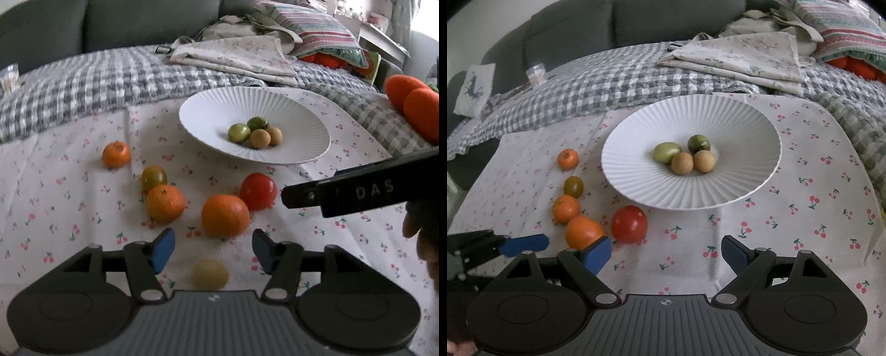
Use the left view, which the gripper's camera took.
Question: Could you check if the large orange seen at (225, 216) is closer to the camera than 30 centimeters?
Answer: Yes

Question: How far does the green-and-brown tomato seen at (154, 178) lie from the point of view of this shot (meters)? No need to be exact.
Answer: 0.21 meters

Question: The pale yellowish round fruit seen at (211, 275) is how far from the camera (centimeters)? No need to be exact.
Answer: 14 centimeters

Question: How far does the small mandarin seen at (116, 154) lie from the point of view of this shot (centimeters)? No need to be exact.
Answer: 23 centimeters

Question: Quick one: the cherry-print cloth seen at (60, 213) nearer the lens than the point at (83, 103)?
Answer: Yes

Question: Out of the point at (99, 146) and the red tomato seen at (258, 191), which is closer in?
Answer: The red tomato seen at (258, 191)

